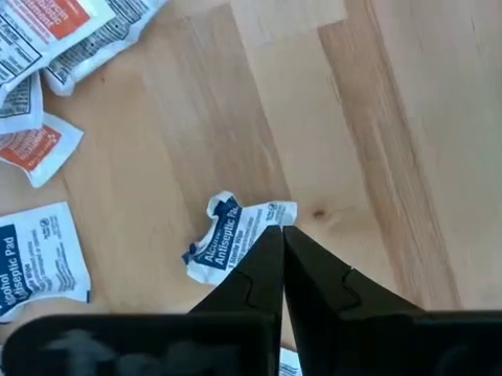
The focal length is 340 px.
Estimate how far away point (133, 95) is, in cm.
13.8
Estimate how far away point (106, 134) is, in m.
0.140
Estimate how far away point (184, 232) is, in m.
0.146
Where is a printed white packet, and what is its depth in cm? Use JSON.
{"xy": [22, 250], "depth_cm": 14.2}
